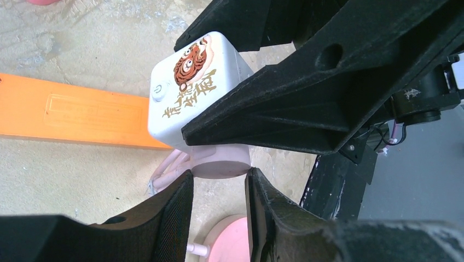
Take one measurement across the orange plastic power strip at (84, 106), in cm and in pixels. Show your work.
Actual size ≈ 4.9 cm
Edge pixels: (81, 141), (87, 88)
Size in the image = √((87 − 81)² + (141 − 88)²) = 53 px
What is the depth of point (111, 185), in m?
0.236
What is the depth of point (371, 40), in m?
0.064
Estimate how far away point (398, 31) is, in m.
0.061
